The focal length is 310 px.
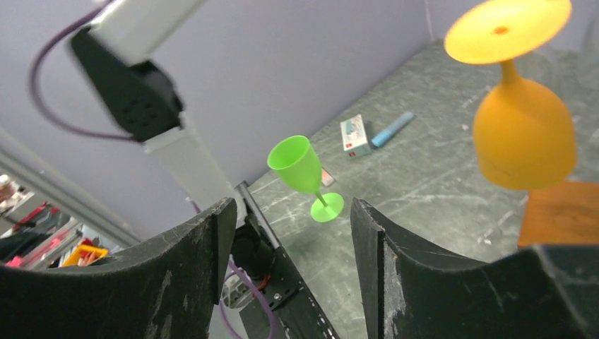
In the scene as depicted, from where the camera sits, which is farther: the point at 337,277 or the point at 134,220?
the point at 134,220

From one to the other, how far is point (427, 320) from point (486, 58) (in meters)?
0.211

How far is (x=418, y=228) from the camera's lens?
0.508 meters

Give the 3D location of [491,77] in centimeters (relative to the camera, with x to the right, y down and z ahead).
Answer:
(41.5, -20.2, 67.4)

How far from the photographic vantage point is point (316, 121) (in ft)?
2.827

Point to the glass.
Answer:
(305,173)

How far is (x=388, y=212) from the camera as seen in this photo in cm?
55.8

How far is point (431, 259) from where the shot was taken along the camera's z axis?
0.073 metres

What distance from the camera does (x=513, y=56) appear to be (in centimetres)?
19.8

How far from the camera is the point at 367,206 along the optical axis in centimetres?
12.8

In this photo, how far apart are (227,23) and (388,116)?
42.8cm

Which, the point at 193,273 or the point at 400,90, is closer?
the point at 193,273

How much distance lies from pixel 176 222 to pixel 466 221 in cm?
68.4

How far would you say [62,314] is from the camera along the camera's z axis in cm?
4.9

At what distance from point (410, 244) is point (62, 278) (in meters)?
0.078

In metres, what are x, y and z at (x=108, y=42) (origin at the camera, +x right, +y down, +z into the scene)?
(-0.198, -0.127, 0.306)

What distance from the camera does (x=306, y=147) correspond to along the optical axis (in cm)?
54.4

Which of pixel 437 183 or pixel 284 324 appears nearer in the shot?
pixel 284 324
